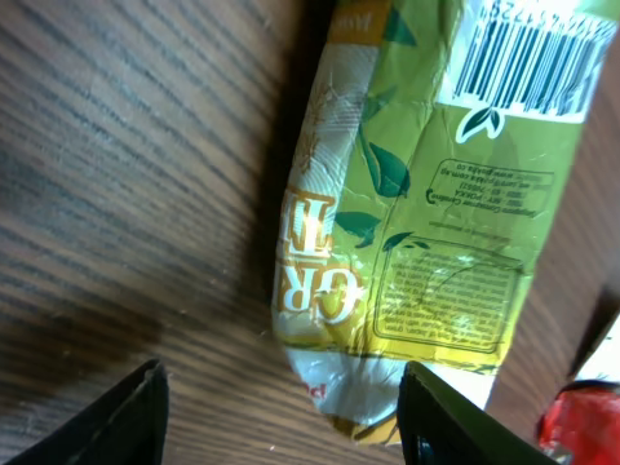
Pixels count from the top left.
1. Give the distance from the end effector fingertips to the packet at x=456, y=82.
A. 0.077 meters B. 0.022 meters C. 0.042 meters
A
